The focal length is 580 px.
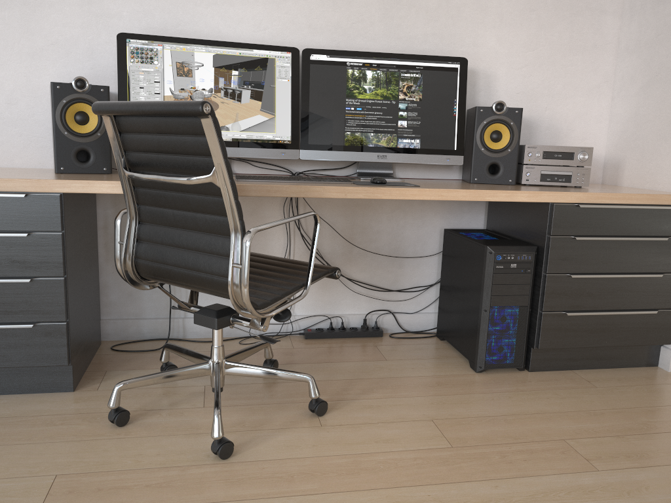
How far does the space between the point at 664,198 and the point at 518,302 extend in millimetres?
717

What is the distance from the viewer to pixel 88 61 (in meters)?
2.36

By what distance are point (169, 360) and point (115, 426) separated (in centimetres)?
39

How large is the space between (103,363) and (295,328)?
0.85 m

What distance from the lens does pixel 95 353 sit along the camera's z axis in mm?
2409

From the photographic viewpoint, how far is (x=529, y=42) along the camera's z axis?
2.71 m

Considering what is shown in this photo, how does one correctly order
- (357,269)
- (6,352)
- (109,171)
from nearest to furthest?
(6,352) → (109,171) → (357,269)

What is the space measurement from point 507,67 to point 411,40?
483 millimetres

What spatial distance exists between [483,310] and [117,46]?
1.75m

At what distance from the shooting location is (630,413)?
205cm

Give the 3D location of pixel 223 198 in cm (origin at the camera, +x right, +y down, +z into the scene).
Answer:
(-31, -14, 159)

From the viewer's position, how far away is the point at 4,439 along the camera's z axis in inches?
67.7

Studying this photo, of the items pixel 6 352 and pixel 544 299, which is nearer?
pixel 6 352

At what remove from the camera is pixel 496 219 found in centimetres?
268

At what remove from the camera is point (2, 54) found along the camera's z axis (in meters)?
2.30

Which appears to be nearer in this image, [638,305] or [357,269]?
[638,305]

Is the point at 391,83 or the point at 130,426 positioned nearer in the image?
the point at 130,426

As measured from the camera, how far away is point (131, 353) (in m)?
2.44

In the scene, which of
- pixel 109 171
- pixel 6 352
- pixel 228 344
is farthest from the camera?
pixel 228 344

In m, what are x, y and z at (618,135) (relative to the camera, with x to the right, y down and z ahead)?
(1.36, -0.56, 2.80)

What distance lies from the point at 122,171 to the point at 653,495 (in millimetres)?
1776

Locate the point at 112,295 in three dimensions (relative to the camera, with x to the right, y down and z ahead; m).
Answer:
(-0.98, 0.19, 2.56)

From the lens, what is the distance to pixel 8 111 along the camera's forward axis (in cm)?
234
